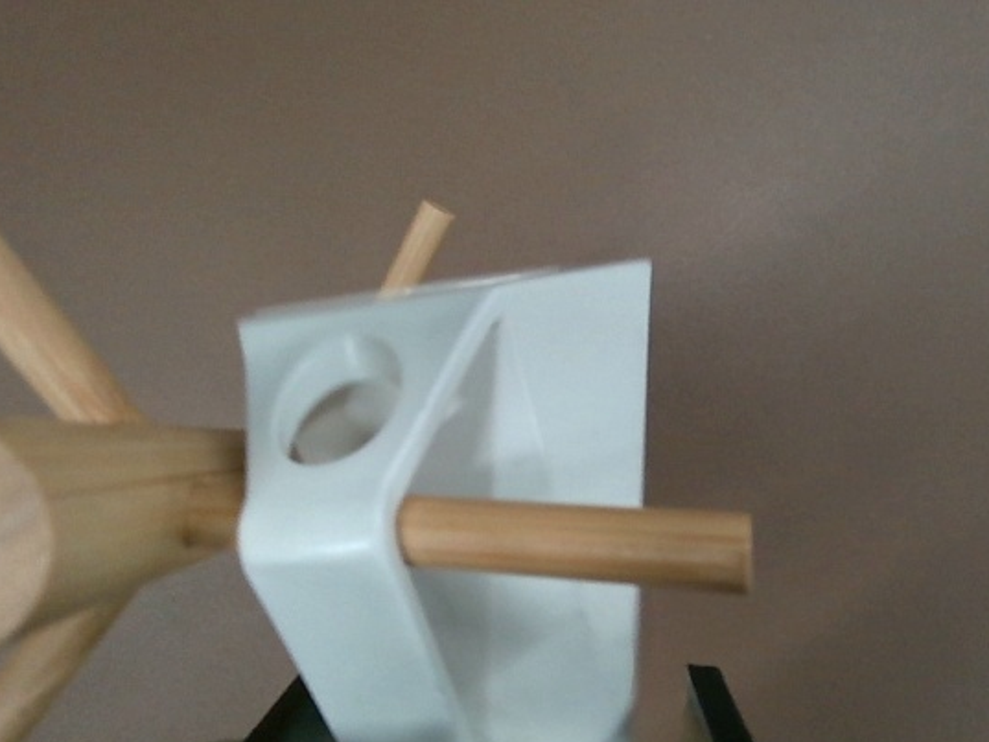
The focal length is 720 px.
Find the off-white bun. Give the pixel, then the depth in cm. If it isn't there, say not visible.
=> not visible
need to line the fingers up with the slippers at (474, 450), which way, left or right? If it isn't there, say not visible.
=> not visible
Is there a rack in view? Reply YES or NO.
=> YES
